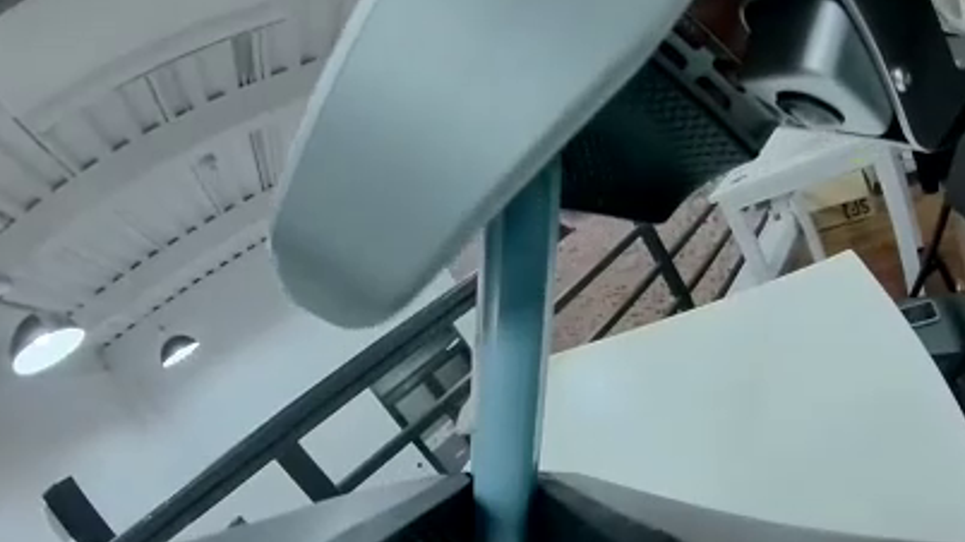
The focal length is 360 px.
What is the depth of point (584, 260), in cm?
444.7
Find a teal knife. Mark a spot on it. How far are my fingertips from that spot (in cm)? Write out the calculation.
Where the fingertips would meet: at (523, 465), depth ≈ 11.0 cm
Teal knife: at (517, 344), depth ≈ 7.2 cm
Forward = object depth - fingertip depth = 7.2 - 11.0 = -3.8 cm
Right of the fingertips ≈ -0.4 cm
Down from the fingertips ≈ -4.4 cm
Distance = √(forward² + right² + down²) = √((-3.8)² + (-0.4)² + (-4.4)²) = 5.8 cm
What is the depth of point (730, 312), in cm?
51.3
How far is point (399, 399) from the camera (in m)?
5.976
